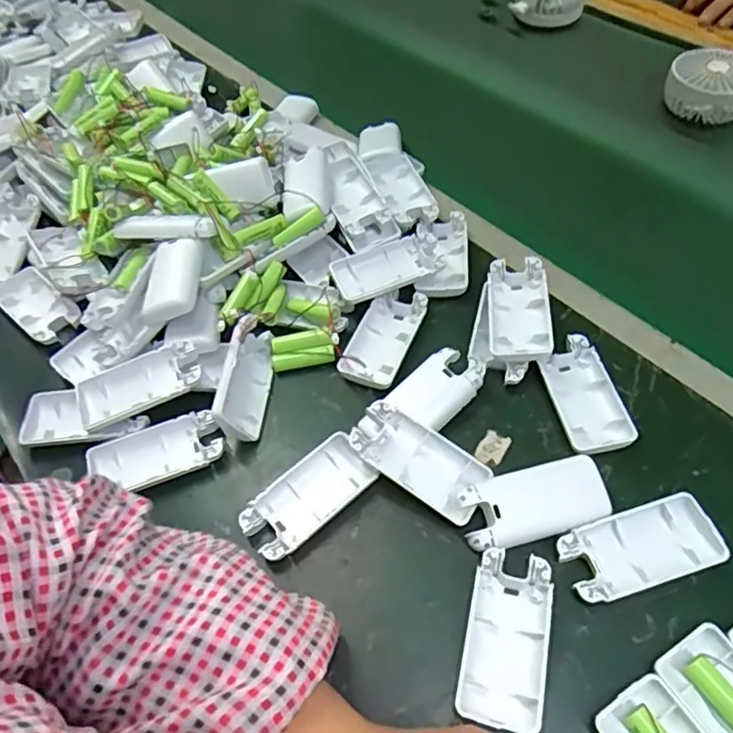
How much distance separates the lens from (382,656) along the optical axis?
1.155ft

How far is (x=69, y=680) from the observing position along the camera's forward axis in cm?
28.3

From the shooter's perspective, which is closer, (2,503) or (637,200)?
(2,503)

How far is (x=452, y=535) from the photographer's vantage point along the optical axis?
1.278 ft

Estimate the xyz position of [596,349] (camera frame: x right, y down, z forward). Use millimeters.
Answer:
(174, -13, 450)

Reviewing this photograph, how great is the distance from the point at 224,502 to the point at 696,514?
310 millimetres

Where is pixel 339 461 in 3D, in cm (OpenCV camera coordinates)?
(-1.9, 6.6, 41.5)

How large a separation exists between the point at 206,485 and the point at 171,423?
0.054 metres

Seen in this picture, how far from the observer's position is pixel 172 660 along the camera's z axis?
0.933 feet

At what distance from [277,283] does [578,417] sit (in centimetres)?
26.4

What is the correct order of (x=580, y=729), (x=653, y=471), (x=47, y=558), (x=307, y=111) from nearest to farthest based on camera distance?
(x=47, y=558) < (x=580, y=729) < (x=653, y=471) < (x=307, y=111)

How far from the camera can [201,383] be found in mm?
454

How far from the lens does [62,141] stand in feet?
1.960

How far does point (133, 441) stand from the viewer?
44.1 cm

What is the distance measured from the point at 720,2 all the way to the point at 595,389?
0.620 metres

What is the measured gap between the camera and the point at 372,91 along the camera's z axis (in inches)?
44.77

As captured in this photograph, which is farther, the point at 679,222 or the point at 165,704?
the point at 679,222

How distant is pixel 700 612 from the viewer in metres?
0.350

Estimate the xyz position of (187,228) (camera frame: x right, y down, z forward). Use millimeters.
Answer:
(-147, -113, 488)

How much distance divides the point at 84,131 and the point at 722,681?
678 mm

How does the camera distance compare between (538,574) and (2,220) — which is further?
(2,220)

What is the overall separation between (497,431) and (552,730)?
7.33 inches

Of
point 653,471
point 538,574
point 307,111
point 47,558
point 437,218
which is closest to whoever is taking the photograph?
point 47,558
